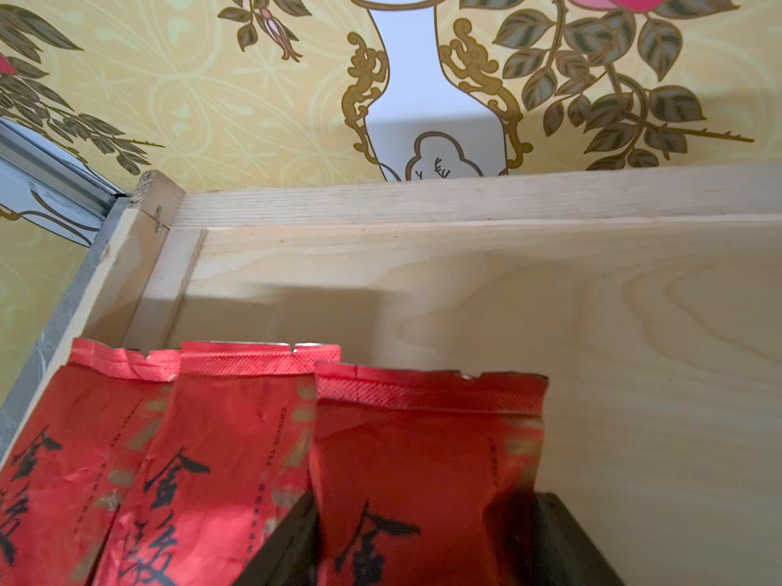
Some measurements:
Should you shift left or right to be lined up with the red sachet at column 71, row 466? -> left
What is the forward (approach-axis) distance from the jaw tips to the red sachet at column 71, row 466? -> 2.0 cm
